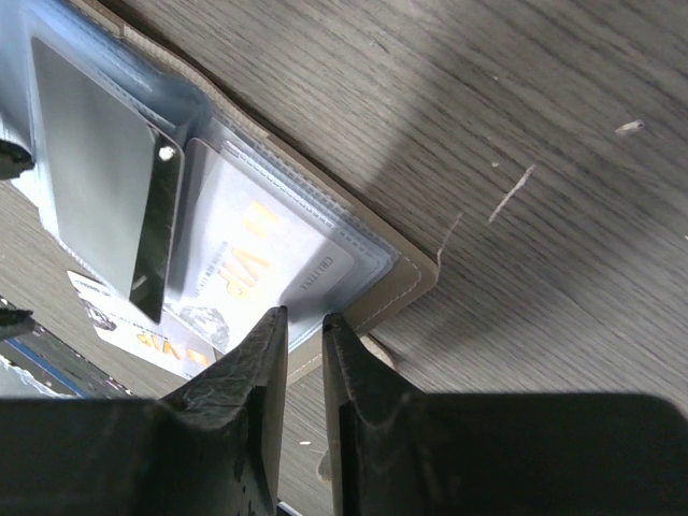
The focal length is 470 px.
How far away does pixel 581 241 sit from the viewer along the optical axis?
0.104 m

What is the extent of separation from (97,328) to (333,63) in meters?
0.215

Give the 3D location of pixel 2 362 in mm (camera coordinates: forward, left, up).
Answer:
(373, 291, -89)

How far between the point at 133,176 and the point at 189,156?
0.019 metres

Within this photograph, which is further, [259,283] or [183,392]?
[259,283]

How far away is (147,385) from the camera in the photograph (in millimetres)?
271

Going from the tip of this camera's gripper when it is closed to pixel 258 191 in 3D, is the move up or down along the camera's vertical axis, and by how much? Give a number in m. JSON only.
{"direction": "up", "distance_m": 0.037}

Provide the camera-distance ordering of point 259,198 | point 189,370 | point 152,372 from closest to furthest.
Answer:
point 259,198, point 189,370, point 152,372

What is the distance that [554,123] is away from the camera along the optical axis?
0.299 ft

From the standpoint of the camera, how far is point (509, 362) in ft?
0.446

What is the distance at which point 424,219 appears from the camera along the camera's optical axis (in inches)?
4.61

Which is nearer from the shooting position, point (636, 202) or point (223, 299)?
point (636, 202)

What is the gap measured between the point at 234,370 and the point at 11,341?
33.2 centimetres

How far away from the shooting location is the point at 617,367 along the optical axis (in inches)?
4.77

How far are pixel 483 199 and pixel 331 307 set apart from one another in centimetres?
5.7

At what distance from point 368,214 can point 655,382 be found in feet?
0.271

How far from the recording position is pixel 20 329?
13.6 cm

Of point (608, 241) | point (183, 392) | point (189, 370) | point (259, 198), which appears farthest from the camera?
point (189, 370)

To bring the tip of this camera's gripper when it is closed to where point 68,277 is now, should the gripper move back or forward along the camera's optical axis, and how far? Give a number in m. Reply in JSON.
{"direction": "forward", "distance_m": 0.076}

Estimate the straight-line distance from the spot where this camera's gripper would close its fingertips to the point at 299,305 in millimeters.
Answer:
6

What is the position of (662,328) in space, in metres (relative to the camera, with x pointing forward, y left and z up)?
(0.110, -0.072, -0.016)

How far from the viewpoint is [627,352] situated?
0.385 ft

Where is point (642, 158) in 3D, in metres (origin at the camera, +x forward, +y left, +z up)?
(0.089, -0.055, 0.018)

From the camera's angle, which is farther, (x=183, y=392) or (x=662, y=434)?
(x=183, y=392)

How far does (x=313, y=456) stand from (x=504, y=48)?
0.207 m

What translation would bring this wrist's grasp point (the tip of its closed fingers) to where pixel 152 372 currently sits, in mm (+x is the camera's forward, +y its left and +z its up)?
(106, 95, -45)

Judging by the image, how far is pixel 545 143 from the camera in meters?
0.094
